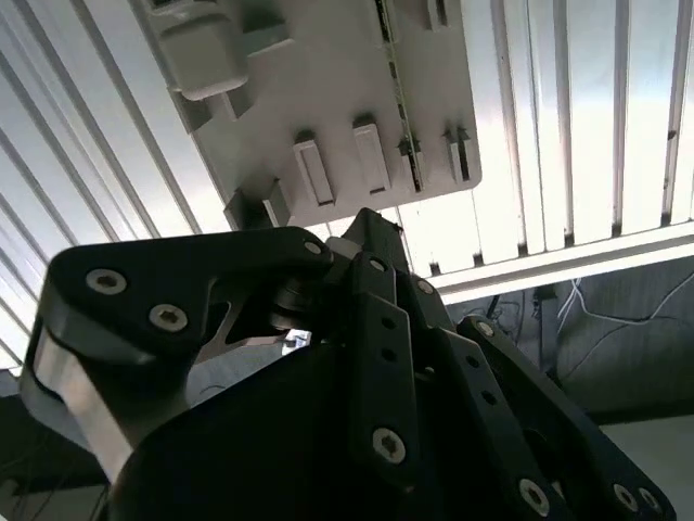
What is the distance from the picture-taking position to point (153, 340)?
0.227 ft

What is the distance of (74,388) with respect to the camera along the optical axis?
0.243ft

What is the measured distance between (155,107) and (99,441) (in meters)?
0.319

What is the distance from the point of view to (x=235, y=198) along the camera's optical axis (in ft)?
1.134

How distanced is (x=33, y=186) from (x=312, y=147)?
0.252 metres

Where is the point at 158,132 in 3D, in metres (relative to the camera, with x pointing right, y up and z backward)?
(-0.150, 0.100, -0.342)

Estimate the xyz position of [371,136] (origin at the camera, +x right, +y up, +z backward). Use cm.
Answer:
(1.9, 9.0, -32.0)

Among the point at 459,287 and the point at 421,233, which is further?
the point at 459,287

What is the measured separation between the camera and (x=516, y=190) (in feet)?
1.183

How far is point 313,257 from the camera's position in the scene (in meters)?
0.113

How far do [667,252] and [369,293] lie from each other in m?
0.390

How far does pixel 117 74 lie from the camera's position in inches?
12.68

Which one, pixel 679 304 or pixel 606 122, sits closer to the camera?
pixel 606 122

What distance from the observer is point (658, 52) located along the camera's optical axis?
29.8 centimetres

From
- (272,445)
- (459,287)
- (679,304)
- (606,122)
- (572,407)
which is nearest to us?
(272,445)

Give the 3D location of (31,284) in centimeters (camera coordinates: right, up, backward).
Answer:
(-31.4, -2.8, -42.6)

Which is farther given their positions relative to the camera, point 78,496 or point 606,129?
point 78,496

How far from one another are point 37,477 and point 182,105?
233.3 centimetres

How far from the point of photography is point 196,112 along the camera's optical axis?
30.6 cm

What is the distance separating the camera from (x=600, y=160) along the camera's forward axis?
340 millimetres

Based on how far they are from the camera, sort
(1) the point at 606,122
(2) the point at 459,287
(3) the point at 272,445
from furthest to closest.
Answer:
(2) the point at 459,287
(1) the point at 606,122
(3) the point at 272,445

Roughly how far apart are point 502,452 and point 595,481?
27 millimetres

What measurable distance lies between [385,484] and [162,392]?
0.041m
